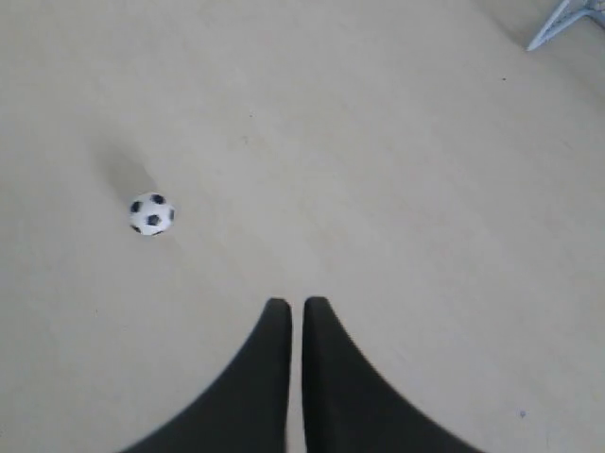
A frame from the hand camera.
To reach the ball near x=152, y=212, the hand has to go left.
Judging by eye, the ball near x=152, y=212 is 39.9 centimetres from the camera.
